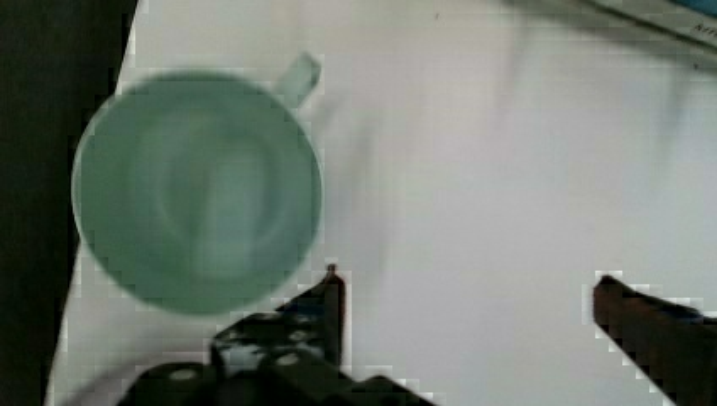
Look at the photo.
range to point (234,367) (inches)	4.0
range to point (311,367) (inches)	3.9
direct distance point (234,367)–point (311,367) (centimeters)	1.6
